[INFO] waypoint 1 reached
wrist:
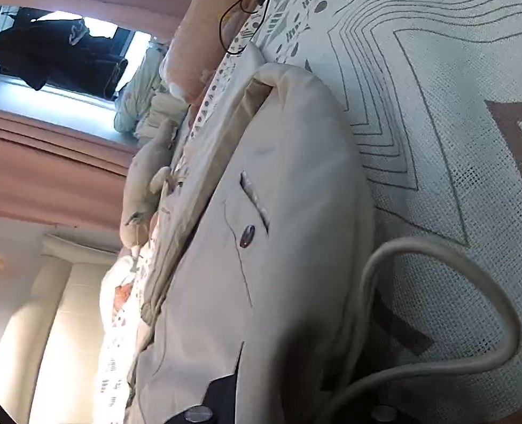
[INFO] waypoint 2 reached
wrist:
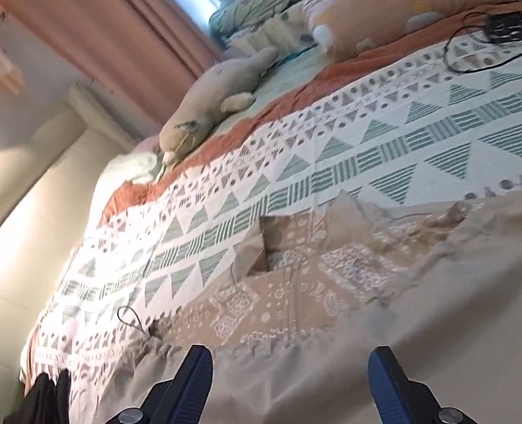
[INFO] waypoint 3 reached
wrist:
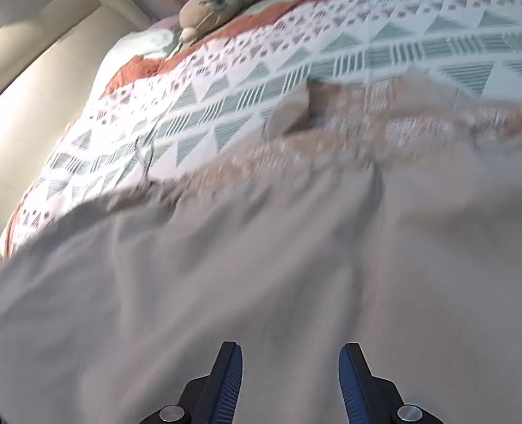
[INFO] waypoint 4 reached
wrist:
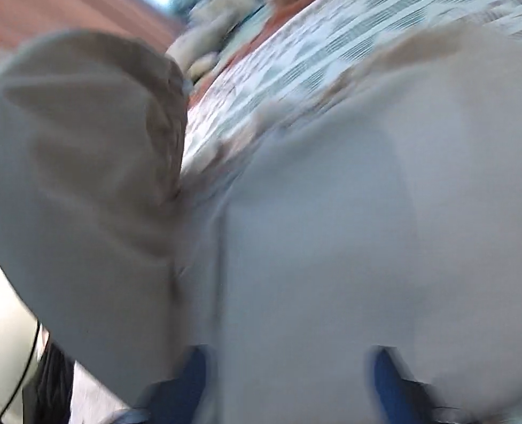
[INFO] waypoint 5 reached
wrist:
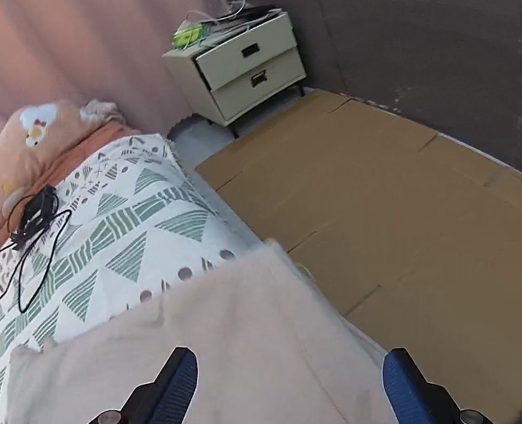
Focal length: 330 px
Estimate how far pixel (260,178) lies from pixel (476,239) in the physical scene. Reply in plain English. Pixel (260,178) lies at a distance from pixel (476,239) of about 0.70 m.
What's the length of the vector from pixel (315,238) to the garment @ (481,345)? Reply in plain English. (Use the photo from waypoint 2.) The estimated distance from the garment @ (481,345) to pixel (315,238) is 0.27 m.
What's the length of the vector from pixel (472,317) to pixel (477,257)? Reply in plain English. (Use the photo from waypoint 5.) The distance from pixel (472,317) to pixel (477,257) is 0.16 m.
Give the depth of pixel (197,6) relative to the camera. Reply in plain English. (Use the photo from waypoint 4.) The camera depth at pixel (197,6) is 1.43 m.
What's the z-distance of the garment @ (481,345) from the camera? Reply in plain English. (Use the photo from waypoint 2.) As far as I can tell, the garment @ (481,345) is 0.23 m from the camera.
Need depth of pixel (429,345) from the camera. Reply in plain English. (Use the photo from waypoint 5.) The z-distance from the camera to pixel (429,345) is 0.60 m.
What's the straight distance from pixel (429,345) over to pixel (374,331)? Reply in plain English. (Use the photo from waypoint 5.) The straight-line distance between pixel (429,345) and pixel (374,331) is 0.12 m.
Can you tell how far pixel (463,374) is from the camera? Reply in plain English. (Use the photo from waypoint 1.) Pixel (463,374) appears at a camera distance of 0.07 m.
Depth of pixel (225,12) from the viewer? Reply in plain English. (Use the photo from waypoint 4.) The camera is separated from pixel (225,12) by 1.34 m.
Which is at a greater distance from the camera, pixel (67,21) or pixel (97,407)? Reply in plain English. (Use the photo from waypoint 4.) Comparing pixel (97,407) and pixel (67,21), the more distant object is pixel (67,21).
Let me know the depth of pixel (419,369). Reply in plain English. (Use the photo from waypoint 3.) Pixel (419,369) appears at a camera distance of 0.17 m.
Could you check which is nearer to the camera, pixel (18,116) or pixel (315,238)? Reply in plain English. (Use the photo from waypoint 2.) In the depth comparison of pixel (18,116) and pixel (315,238), the closer one is pixel (315,238).
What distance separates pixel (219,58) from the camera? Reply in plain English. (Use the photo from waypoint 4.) Pixel (219,58) has a depth from the camera of 1.18 m.
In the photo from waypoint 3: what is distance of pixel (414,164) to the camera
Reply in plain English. The photo places pixel (414,164) at a depth of 0.27 m.
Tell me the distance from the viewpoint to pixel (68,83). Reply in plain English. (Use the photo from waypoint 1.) The photo places pixel (68,83) at a depth of 1.84 m.
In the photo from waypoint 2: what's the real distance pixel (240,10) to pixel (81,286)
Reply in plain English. The segment joining pixel (240,10) and pixel (81,286) has a length of 1.39 m.
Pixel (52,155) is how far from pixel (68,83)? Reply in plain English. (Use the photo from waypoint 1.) The distance separating pixel (68,83) and pixel (52,155) is roughly 0.54 m.
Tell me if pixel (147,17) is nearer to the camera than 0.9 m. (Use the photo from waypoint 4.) Nope.
